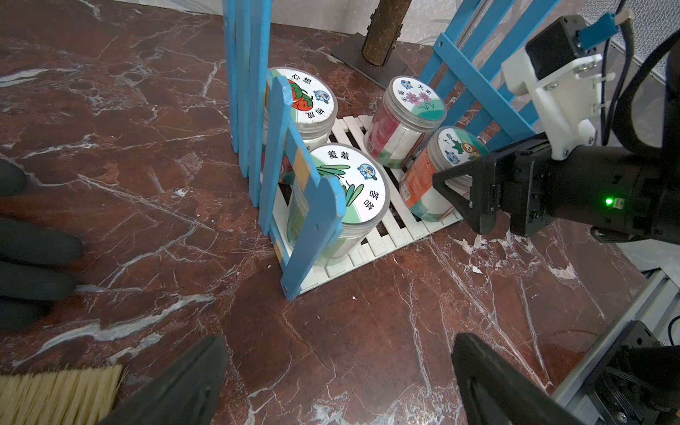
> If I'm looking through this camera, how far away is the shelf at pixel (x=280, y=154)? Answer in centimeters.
16 centimeters.
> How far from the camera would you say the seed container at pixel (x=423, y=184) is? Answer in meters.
0.29 meters.
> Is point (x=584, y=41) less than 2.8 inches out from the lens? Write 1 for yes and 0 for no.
0
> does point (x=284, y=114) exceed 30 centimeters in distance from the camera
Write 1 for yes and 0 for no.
0
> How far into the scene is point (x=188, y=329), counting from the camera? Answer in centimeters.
21 centimeters.
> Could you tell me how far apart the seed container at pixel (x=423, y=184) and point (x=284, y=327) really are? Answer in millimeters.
214 millimeters.
